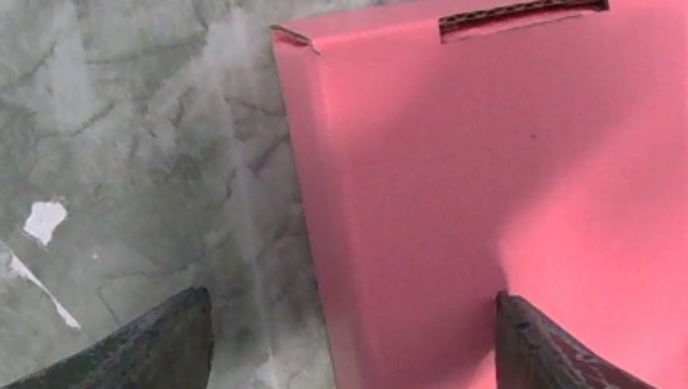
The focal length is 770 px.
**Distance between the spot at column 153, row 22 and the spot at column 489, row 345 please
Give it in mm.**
~87 mm

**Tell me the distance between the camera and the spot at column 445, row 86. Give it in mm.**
~130 mm

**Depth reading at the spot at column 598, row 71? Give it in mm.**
~140 mm

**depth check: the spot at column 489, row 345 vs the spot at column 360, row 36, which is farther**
the spot at column 489, row 345

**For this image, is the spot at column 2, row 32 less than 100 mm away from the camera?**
nope

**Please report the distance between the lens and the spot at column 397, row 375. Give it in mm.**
~144 mm

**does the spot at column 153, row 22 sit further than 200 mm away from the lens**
nope

